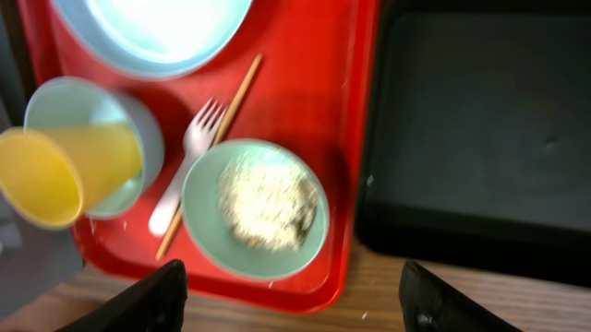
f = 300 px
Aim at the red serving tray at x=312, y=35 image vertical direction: Up
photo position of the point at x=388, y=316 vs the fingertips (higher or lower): Lower
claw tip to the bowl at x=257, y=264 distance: 18.4 cm
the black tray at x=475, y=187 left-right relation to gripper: Right
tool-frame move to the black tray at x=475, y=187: 14.4 cm right, 4.3 cm down, 13.7 cm forward
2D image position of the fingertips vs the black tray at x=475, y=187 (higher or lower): Lower
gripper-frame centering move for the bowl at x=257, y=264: 3.3 cm left, 12.1 cm down
